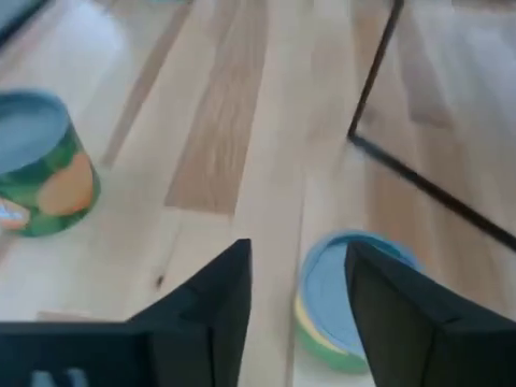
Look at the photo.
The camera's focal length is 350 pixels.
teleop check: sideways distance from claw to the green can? Estimate: 14.8 cm left.
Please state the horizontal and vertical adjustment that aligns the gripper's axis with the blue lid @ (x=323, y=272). It's 1.8 cm right and 4.2 cm down in the gripper's frame.
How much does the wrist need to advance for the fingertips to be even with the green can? Something like 8.4 cm.
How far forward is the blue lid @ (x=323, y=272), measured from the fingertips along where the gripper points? 5.6 cm more.
